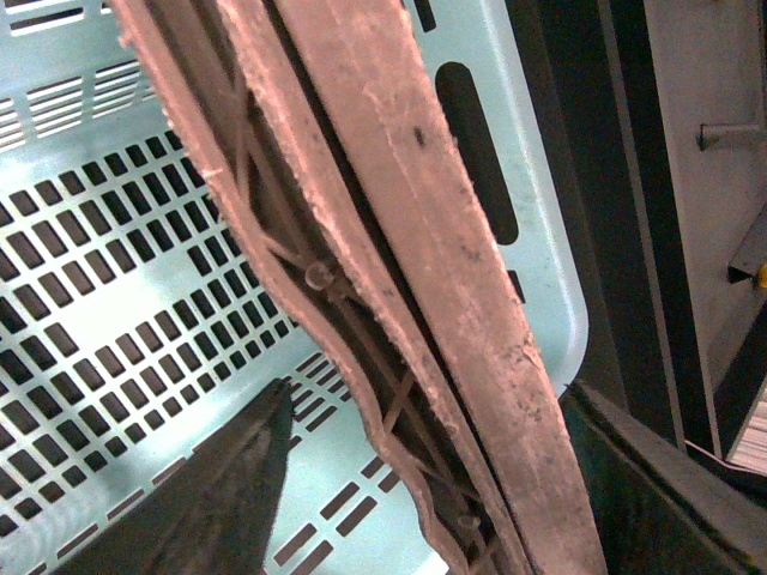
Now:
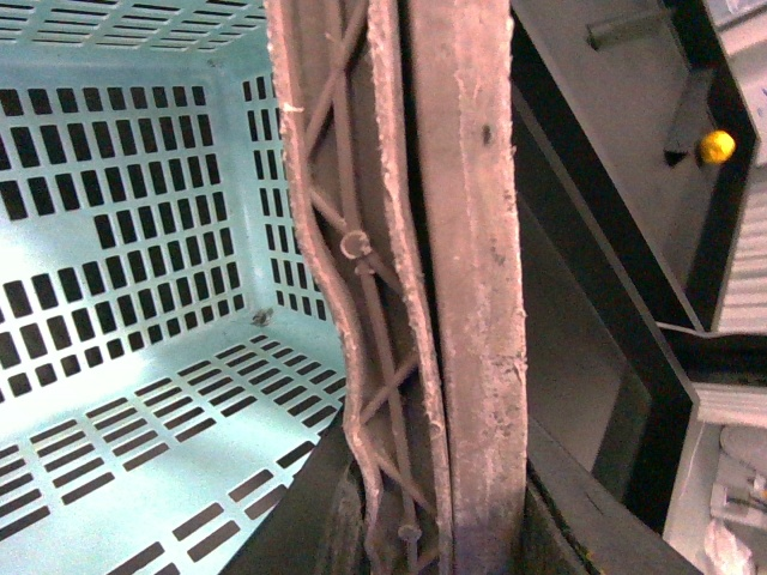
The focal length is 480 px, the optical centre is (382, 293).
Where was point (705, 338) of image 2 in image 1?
[722, 465]
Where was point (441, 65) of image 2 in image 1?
moved
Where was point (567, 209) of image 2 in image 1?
[645, 306]
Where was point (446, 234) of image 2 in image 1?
moved
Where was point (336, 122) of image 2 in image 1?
moved
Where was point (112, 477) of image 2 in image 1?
hidden
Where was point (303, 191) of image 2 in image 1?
moved
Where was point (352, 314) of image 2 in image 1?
moved
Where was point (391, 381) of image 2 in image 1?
moved
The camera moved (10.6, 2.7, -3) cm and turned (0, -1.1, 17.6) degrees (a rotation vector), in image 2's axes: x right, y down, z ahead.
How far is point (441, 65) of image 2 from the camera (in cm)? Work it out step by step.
In image 1: it moved, so can't triangulate
Estimated depth: about 6.6 cm
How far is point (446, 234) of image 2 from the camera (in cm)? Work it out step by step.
In image 1: it moved, so can't triangulate
Estimated depth: about 7.0 cm
